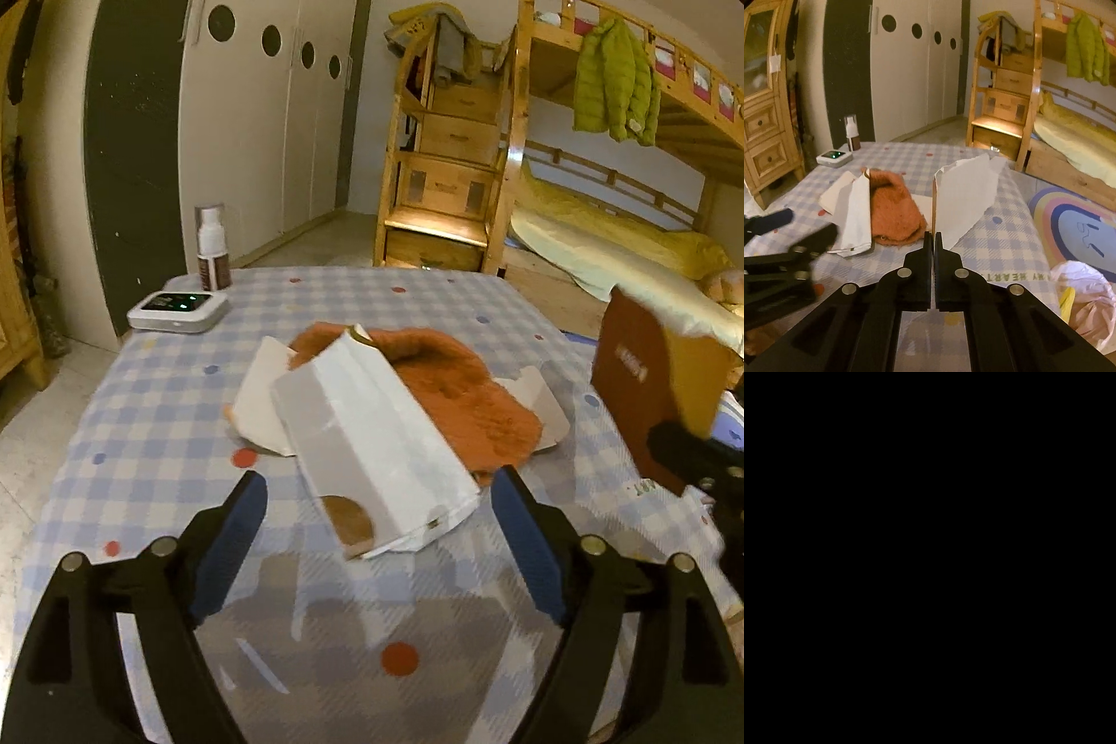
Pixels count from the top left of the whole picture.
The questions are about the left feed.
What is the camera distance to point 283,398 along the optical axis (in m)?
0.20

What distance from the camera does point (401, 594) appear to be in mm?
128

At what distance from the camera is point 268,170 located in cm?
143.1

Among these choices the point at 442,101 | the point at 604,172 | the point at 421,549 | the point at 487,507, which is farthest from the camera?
the point at 604,172

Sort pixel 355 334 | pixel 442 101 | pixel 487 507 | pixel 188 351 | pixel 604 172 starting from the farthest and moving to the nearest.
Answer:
pixel 604 172, pixel 442 101, pixel 188 351, pixel 355 334, pixel 487 507

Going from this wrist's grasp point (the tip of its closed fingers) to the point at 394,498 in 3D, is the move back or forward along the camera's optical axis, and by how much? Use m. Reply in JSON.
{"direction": "forward", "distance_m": 0.029}

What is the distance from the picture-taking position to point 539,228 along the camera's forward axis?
1.11 m

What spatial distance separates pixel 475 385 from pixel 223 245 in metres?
0.28

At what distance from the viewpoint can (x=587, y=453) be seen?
201 millimetres

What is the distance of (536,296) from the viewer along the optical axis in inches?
48.92

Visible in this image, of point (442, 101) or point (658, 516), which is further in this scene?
point (442, 101)

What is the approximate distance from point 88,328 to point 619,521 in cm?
134.1

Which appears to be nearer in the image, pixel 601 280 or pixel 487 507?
pixel 487 507

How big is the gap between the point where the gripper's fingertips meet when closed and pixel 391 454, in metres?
0.04

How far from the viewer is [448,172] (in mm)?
1386

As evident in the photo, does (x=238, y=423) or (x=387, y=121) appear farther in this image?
(x=387, y=121)

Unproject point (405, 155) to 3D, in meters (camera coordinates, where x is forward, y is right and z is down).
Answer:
(1.382, 0.150, -0.988)

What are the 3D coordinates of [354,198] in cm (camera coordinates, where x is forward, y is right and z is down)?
(254.2, -13.7, -136.5)

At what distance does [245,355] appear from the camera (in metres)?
0.26

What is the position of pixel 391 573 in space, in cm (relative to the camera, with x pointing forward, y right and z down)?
(13.6, 0.8, 8.7)

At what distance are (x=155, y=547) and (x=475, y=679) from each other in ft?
0.41

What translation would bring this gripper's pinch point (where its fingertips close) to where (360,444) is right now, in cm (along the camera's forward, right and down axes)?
(4.8, -0.8, -0.4)

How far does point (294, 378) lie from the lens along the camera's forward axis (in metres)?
0.21

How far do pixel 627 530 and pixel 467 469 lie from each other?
113 mm

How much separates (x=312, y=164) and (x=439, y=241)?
3.428 feet

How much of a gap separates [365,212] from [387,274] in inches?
97.30

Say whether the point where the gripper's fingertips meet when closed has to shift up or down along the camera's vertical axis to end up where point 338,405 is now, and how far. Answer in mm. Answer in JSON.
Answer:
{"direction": "up", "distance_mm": 22}
